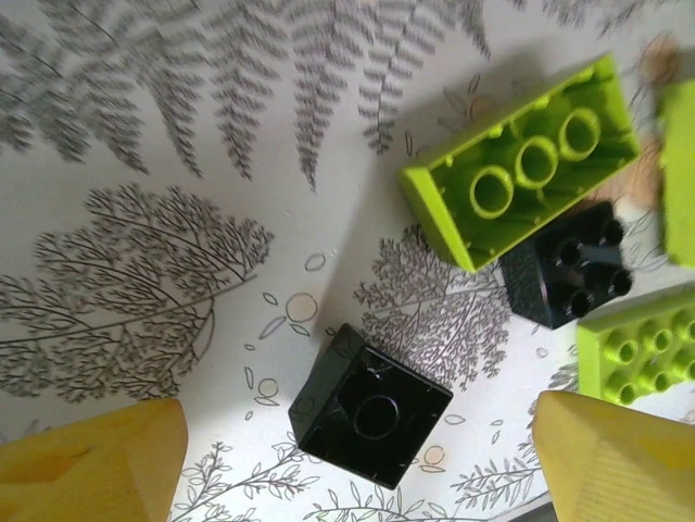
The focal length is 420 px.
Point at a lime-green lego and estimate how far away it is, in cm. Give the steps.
Pixel: (489, 187)
Edge pixels: (424, 229), (625, 103)
Size in pixels = √((625 - 424)² + (229 - 103)²) = 237 px
Actual size ≈ 6.6 cm
Distance from the camera = focal length × actual size / size in pixels = 420 × 6.6 / 237 = 11.7 cm
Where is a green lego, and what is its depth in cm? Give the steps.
Pixel: (674, 149)
Edge pixels: (677, 84), (677, 263)
Size in pixels = 263 - 84 = 179 px
Actual size ≈ 6.3 cm
Distance from the camera = focal length × actual size / size in pixels = 420 × 6.3 / 179 = 14.8 cm
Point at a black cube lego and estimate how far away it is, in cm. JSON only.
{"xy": [566, 271], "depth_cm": 12.7}
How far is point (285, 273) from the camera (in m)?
0.120
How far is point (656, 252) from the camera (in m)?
0.160
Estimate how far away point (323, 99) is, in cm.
11.6
